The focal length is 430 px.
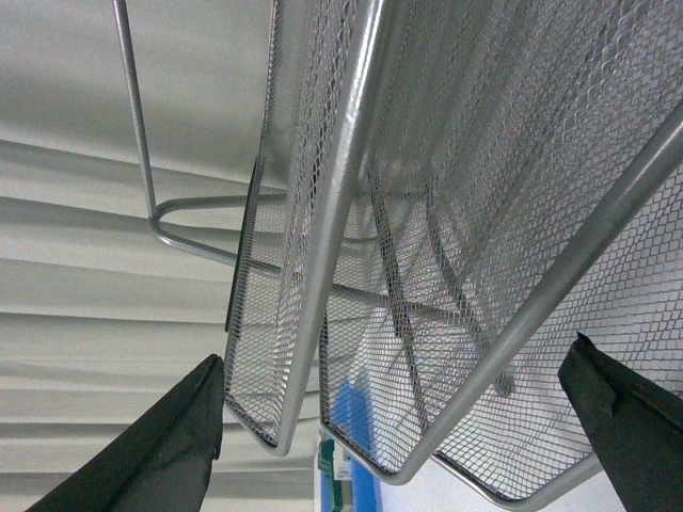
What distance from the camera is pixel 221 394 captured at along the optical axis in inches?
3.80

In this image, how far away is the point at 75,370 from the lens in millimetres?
627

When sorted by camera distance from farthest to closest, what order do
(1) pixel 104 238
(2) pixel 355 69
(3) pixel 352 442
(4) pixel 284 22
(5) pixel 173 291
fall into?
(5) pixel 173 291
(1) pixel 104 238
(4) pixel 284 22
(3) pixel 352 442
(2) pixel 355 69

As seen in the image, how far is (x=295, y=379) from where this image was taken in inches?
5.84

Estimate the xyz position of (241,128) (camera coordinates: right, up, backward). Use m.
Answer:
(-0.102, 0.135, -0.431)

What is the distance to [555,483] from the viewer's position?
0.15 meters

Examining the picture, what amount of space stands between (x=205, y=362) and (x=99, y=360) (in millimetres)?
633

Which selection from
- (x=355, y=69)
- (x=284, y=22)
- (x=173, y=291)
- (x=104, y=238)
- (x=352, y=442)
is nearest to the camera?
(x=355, y=69)

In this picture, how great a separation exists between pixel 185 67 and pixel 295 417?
343 millimetres

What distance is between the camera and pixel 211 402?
89mm

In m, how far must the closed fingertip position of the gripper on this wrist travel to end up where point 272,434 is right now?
0.13

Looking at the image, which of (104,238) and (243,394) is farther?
(104,238)

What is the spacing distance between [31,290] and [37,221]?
121 millimetres

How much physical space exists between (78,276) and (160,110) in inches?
9.83

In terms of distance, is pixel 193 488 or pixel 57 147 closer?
pixel 193 488

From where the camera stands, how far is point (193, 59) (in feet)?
1.24

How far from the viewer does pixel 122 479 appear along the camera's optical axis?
0.208ft

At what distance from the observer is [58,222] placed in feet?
1.48

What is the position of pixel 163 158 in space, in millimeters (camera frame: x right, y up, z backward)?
(-178, 103, -423)

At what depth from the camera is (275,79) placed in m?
0.40

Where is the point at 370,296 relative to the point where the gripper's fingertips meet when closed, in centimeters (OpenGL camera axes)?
(1.1, -0.1, -18.5)

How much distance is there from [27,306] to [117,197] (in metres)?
0.23

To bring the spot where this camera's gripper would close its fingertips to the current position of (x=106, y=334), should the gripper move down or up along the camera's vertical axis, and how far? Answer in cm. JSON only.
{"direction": "down", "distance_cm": 8.1}

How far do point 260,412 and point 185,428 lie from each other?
0.497 ft

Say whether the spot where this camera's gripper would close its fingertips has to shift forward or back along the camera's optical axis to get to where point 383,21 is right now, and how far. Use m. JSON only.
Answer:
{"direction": "back", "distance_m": 0.024}

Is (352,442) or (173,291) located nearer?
(352,442)

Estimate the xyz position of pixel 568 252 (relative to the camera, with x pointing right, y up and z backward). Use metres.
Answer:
(0.055, 0.002, -0.104)
